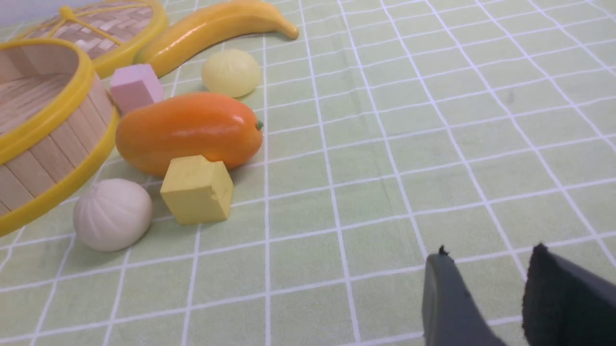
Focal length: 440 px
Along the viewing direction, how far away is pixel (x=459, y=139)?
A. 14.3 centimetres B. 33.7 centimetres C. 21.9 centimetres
B. 33.7 centimetres
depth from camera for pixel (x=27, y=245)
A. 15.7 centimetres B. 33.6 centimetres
B. 33.6 centimetres
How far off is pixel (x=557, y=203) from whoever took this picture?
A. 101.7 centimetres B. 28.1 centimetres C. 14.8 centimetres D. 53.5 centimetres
B. 28.1 centimetres
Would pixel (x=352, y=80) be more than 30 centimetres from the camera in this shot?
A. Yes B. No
A. Yes
